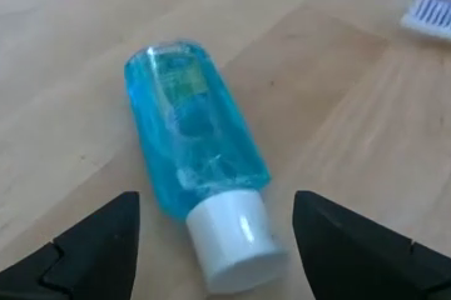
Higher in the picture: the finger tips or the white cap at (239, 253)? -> the finger tips
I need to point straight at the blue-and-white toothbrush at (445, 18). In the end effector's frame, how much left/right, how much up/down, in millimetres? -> 109 millimetres right, 43 millimetres up
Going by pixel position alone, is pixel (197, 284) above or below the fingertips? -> below
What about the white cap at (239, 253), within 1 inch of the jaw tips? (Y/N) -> Y
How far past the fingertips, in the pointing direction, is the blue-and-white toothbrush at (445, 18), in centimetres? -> ~9.0 centimetres
